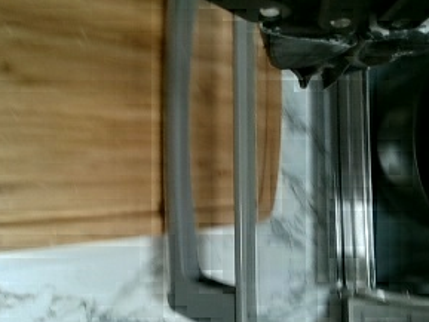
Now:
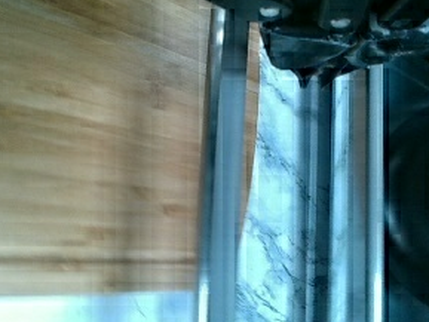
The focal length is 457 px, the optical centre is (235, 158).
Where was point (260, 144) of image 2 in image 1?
[284, 115]
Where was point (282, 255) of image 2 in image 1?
[307, 195]
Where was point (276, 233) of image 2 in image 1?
[302, 180]
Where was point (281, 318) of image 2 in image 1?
[307, 237]
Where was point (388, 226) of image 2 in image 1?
[384, 169]
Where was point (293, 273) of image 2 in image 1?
[315, 207]
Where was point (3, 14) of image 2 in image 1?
[107, 58]
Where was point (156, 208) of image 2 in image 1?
[214, 172]
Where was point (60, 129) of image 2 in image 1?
[149, 128]
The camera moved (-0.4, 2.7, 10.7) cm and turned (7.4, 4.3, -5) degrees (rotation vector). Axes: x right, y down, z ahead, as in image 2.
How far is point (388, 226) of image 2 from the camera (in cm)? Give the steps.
Match in image 1: (384, 169)
Lens distortion: small
Corrected for the turn = (384, 169) rotated by (-7.4, -4.3, 5) degrees = (345, 239)
Shift in x = 345 - 388 = -43 px
Pixels from centre = 345 - 235 = 110 px
Depth = (focal length * move right - pixels from centre * move ahead) / shift = (457 * (-0.4) - 110 * 10.7) / (-43) = (-182.8 - 1177) / (-43) = -1359.8 / (-43) = 31.6 cm
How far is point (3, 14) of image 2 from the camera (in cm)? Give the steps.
Match in image 1: (107, 58)
Lens distortion: small
Corrected for the turn = (107, 58) rotated by (-7.4, -4.3, 5) degrees = (79, 105)
Shift in y = 105 - 14 = 91 px
Pixels from centre = 105 - 158 = -53 px
Depth = (focal length * move down - pixels from centre * move ahead) / shift = (457 * 2.7 - (-53) * 10.7) / 91 = (1233.9 - (-567.1)) / 91 = 1801 / 91 = 19.8 cm
